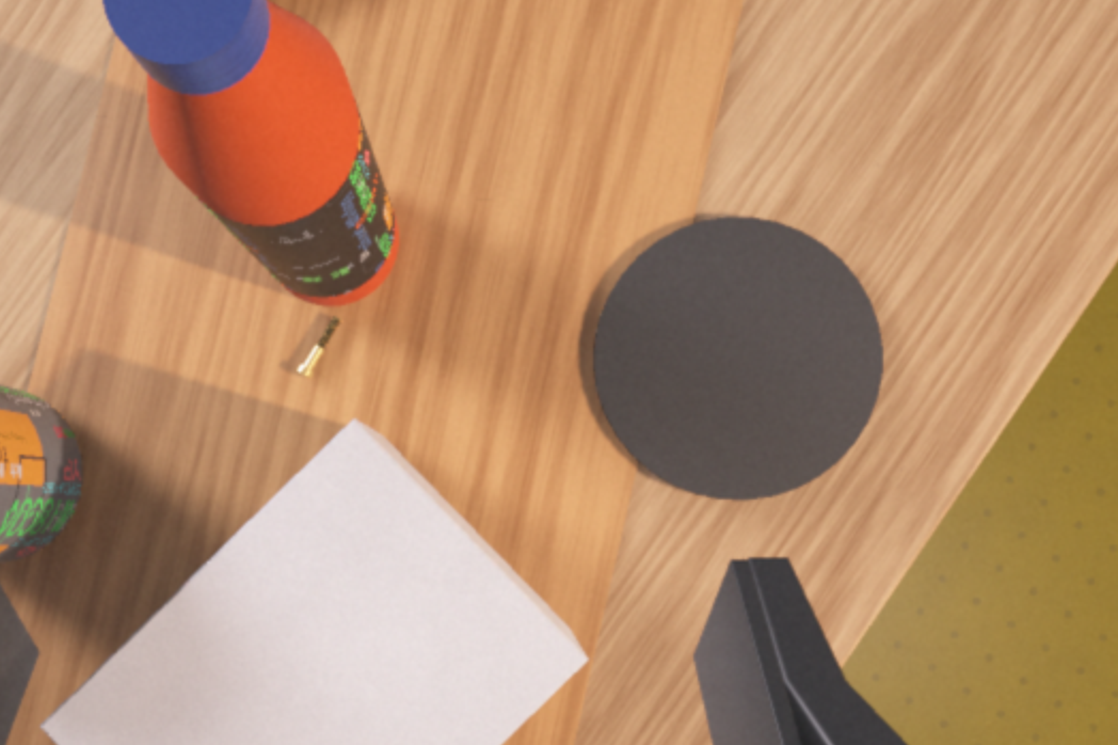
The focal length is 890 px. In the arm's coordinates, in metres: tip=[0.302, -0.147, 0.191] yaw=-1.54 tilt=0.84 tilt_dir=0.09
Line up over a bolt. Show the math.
Bolt: at (318, 349)
Spot straight below the gripper: (436, 550)
Gap right in the picture ≈ -0.049 m
Gap up in the picture ≈ 0.071 m
Picture right, in the arm's axes = (cos(yaw), sin(yaw)) = (cos(-1.54), sin(-1.54)) = (0.031, -1.000)
Picture up, in the arm's axes = (-sin(yaw), cos(yaw)) = (1.000, 0.031)
Move = gap right × picture right + gap up × picture up = -0.049 × (0.031, -1.000) + 0.071 × (1.000, 0.031) = (0.069, 0.051) m
Goal = tip + move = (0.302, -0.147) + (0.069, 0.051) = (0.371, -0.096) m
Distance to move = √(0.069² + 0.051²) = 0.086 m
Lined up already (within 0.02 m)? 0.086 ≥ 0.02, so no
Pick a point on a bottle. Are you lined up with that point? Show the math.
Bottle: at (257, 120)
Spot straight below the gripper: (436, 550)
Gap right in the picture ≈ -0.037 m
Gap up in the picture ≈ 0.099 m
Picture right, in the arm's axes = (cos(yaw), sin(yaw)) = (cos(-1.54), sin(-1.54)) = (0.031, -1.000)
Picture up, in the arm's axes = (-sin(yaw), cos(yaw)) = (1.000, 0.031)
Move = gap right × picture right + gap up × picture up = -0.037 × (0.031, -1.000) + 0.099 × (1.000, 0.031) = (0.098, 0.040) m
Goal = tip + move = (0.302, -0.147) + (0.098, 0.040) = (0.400, -0.107) m
Distance to move = √(0.098² + 0.040²) = 0.106 m
Lined up (within 0.02 m)? 0.106 ≥ 0.02, so no
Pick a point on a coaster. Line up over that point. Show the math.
Coaster: at (737, 359)
Spot straight below the gripper: (436, 550)
Gap right in the picture ≈ 0.106 m
Gap up in the picture ≈ 0.068 m
Picture right, in the arm's axes = (cos(yaw), sin(yaw)) = (cos(-1.54), sin(-1.54)) = (0.031, -1.000)
Picture up, in the arm's axes = (-sin(yaw), cos(yaw)) = (1.000, 0.031)
Move = gap right × picture right + gap up × picture up = 0.106 × (0.031, -1.000) + 0.068 × (1.000, 0.031) = (0.071, -0.104) m
Goal = tip + move = (0.302, -0.147) + (0.071, -0.104) = (0.373, -0.251) m
Distance to move = √(0.071² + (-0.104)²) = 0.126 m
Lined up already (within 0.02 m)? 0.126 ≥ 0.02, so no
